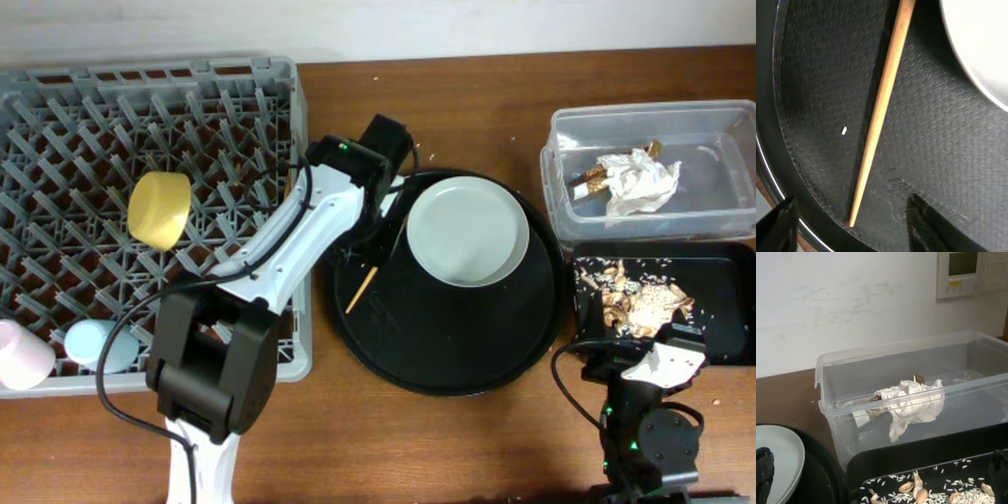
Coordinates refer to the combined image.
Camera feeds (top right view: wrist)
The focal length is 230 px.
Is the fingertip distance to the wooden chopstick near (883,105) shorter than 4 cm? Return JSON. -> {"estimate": false}
